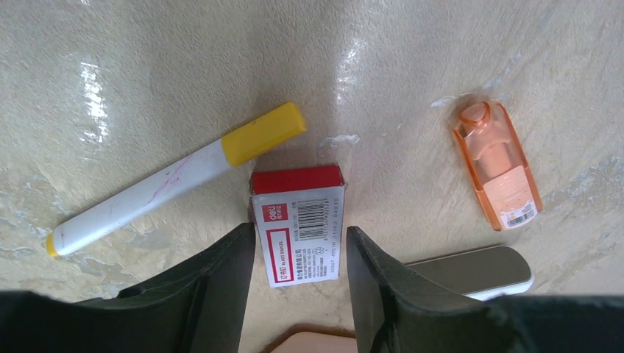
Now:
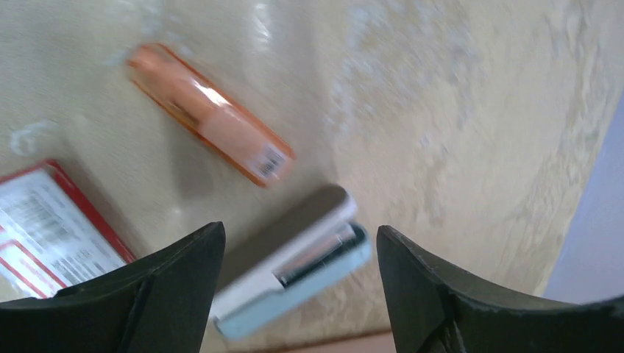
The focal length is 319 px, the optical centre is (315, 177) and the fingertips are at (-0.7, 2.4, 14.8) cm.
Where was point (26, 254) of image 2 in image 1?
[286, 239]
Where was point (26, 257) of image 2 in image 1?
[285, 241]
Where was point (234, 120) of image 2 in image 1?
[521, 180]
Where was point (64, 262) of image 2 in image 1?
[304, 251]
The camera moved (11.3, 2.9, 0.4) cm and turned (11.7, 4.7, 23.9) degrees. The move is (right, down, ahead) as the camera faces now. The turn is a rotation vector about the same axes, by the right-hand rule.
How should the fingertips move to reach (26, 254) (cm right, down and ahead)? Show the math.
Match in image 1: (286, 239)
Lens distortion: small
With the camera's turn undone = (286, 239) rotated by (-11.7, -4.7, -23.9) degrees = (301, 322)
Disparity in x = 301 − 26 = 275 px
Pixels from centre = 301 − 315 = -14 px
Depth = (focal length × move right − pixels from centre × move ahead) / disparity = (319 × 11.3 − (-14) × 0.4) / 275 = (3604.7 − (-5.6)) / 275 = 3610.3 / 275 = 13.1 cm
Right of the camera = (x − centre x) × depth / focal length = (26 − 315) × 13.1 / 319 = -11.9 cm
Down from the camera = (y − centre y) × depth / focal length = (254 − 177) × 13.1 / 319 = 3.2 cm
From the fingertips = (right, down, depth) − fingertips = (-11.9, 3.2, 13.1) − (-0.7, 2.4, 14.8) = (-11.2, 0.8, -1.7) cm
Would the fingertips close on that exact spot? no
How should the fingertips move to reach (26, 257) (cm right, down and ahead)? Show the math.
Match in image 1: (285, 241)
Lens distortion: small
With the camera's turn undone = (285, 241) rotated by (-11.7, -4.7, -23.9) degrees = (301, 325)
Disparity in x = 301 − 26 = 275 px
Pixels from centre = 301 − 315 = -14 px
Depth = (focal length × move right − pixels from centre × move ahead) / disparity = (319 × 11.3 − (-14) × 0.4) / 275 = (3604.7 − (-5.6)) / 275 = 3610.3 / 275 = 13.1 cm
Right of the camera ≈ -12.1 cm
Down from the camera ≈ 3.3 cm
From the fingertips = (right, down, depth) − fingertips = (-12.1, 3.3, 13.1) − (-0.7, 2.4, 14.8) = (-11.4, 0.9, -1.7) cm
Would the fingertips close on that exact spot? no
